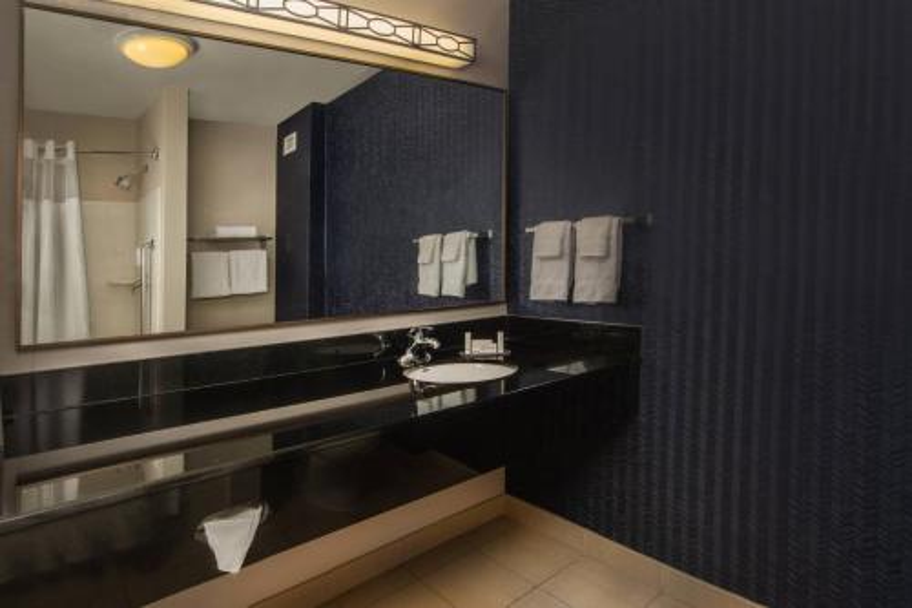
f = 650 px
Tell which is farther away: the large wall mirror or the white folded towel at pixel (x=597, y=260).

white folded towel

